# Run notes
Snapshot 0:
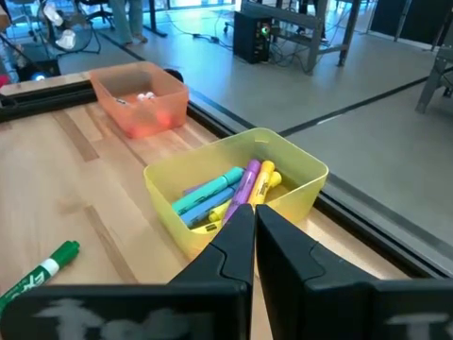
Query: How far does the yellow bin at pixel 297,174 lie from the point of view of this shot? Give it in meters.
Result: approximately 0.40 m
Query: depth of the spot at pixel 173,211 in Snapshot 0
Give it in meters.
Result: approximately 0.30 m
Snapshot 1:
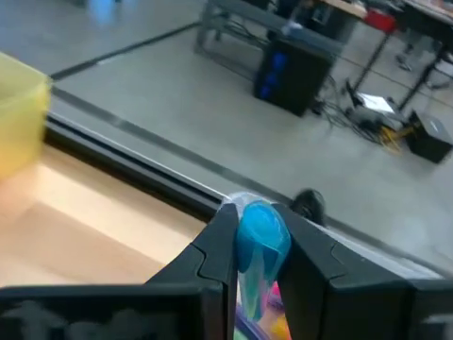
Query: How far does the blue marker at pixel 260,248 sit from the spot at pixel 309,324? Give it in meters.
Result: approximately 0.02 m
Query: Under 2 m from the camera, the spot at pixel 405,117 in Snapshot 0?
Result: no
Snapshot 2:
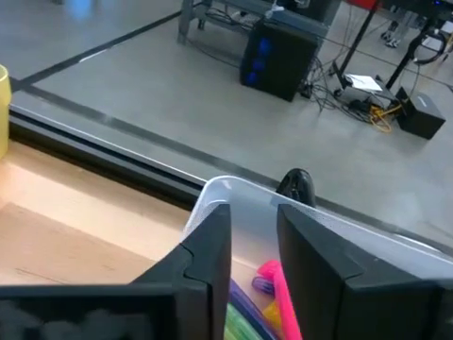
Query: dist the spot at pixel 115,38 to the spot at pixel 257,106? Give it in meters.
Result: approximately 1.26 m
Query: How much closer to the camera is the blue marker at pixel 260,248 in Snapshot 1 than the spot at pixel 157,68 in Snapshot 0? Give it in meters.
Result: 0.53 m
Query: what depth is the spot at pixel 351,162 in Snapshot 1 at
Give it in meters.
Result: approximately 2.20 m
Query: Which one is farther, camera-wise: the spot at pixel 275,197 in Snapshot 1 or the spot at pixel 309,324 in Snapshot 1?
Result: the spot at pixel 275,197 in Snapshot 1
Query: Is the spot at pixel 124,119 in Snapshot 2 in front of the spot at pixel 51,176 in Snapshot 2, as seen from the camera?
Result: no
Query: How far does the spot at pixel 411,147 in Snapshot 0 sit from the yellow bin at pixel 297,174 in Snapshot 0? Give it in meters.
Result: approximately 2.10 m
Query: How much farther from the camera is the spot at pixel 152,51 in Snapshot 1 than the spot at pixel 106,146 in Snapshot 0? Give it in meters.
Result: 2.03 m
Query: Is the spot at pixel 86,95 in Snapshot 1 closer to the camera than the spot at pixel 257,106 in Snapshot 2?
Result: yes
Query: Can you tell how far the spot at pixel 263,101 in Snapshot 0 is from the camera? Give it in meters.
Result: approximately 2.62 m
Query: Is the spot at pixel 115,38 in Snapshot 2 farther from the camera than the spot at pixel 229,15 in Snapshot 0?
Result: no
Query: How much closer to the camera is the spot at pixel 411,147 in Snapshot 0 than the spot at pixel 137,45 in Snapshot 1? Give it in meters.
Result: 0.40 m
